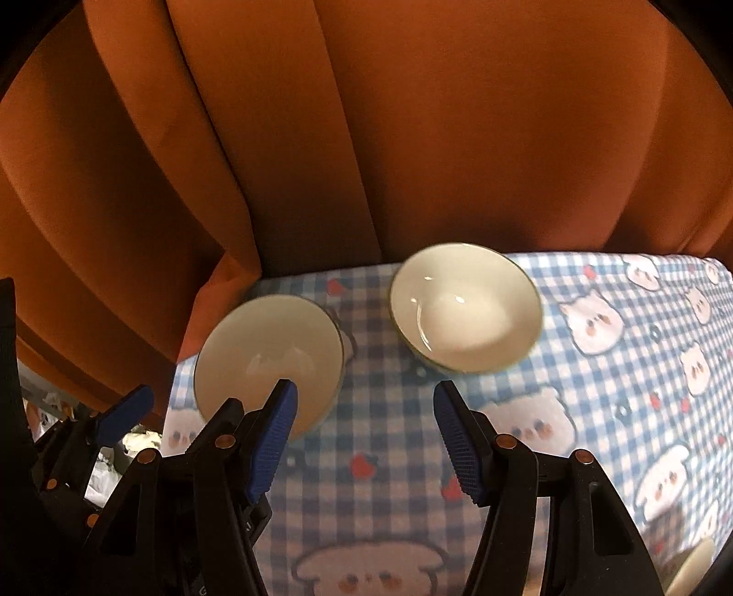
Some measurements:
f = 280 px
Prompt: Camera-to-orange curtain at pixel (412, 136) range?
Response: 19.2 cm

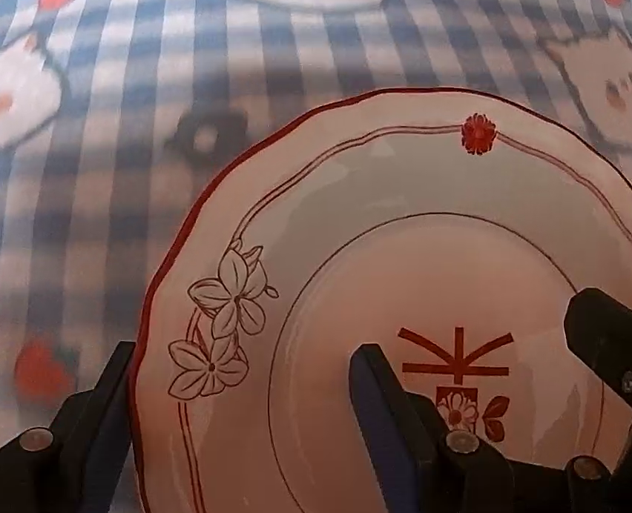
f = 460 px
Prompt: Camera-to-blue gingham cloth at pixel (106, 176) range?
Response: 15.1 cm

